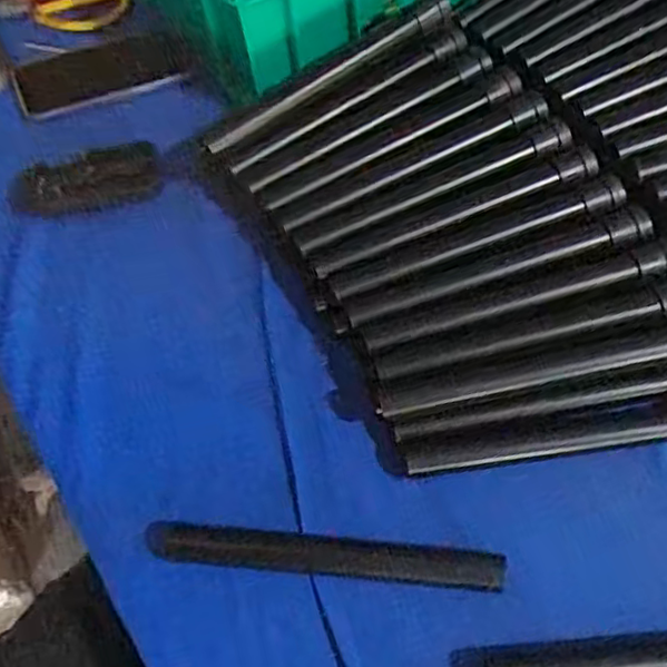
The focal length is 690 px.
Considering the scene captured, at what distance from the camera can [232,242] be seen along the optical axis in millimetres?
580

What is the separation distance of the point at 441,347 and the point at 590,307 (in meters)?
0.115

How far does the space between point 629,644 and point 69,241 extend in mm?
563

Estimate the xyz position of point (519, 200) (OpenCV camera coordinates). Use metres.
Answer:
(0.152, -0.106, 0.544)

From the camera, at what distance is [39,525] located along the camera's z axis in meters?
1.188

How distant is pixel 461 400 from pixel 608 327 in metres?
0.121

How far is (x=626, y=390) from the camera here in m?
0.477

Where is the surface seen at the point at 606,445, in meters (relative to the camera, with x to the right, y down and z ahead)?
(0.196, 0.081, 0.465)

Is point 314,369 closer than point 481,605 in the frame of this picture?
No

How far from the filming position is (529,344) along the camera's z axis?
48.1 cm

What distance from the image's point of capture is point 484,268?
0.518 m

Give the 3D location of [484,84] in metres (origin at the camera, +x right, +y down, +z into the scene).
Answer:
(0.136, -0.218, 0.603)

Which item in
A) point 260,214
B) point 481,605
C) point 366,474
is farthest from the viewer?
point 260,214

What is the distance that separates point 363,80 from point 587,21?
215mm

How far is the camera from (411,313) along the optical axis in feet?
1.667

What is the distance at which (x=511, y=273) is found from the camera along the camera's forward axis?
51.2 cm

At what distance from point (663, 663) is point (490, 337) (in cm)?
24.0

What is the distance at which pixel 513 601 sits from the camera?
42.0 cm

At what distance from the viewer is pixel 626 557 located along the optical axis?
1.444ft

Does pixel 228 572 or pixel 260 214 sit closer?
pixel 228 572

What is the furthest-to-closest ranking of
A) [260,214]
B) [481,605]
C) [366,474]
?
[260,214] > [366,474] > [481,605]

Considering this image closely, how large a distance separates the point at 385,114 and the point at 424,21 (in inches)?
3.48

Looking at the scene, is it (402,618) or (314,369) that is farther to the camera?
(314,369)
